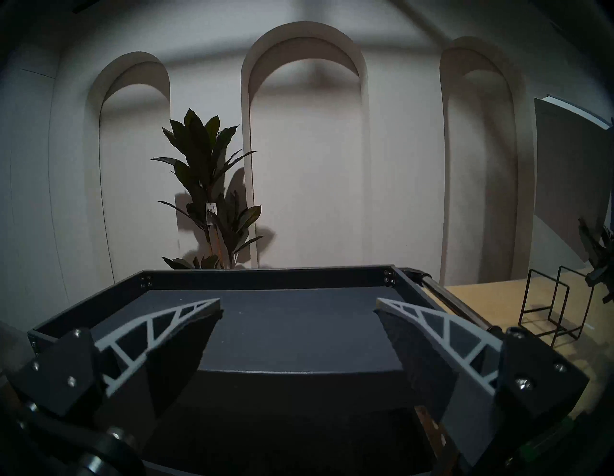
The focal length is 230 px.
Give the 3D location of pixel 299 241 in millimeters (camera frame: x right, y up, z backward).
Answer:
(-28, -38, -1740)

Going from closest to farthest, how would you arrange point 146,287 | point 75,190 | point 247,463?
point 247,463
point 146,287
point 75,190

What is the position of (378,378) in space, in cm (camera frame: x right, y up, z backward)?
(7.8, -14.6, -22.6)

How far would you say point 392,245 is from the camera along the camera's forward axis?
60.46 inches

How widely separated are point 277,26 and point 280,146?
2.566 ft

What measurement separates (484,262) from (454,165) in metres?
0.81

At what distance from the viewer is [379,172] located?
1.46 meters

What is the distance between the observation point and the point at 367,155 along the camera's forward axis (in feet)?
5.02

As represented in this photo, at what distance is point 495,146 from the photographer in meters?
1.57

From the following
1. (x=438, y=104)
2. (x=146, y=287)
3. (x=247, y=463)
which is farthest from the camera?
(x=438, y=104)

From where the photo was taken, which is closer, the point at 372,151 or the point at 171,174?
the point at 372,151

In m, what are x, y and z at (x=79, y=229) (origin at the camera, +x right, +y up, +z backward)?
(-1.840, 0.058, -1.625)

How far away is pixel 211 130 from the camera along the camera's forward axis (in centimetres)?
115.8

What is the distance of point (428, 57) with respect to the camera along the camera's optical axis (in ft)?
4.32

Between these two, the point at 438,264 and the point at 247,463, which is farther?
the point at 438,264

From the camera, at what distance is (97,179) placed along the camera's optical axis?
1659mm

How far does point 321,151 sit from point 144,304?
1433 mm

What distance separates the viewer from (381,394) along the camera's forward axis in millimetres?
230

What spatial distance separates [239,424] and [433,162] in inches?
64.96

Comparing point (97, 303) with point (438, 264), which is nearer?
point (97, 303)

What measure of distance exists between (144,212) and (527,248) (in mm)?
2973

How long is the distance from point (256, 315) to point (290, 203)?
129.0 cm

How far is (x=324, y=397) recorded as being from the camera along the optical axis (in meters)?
0.23
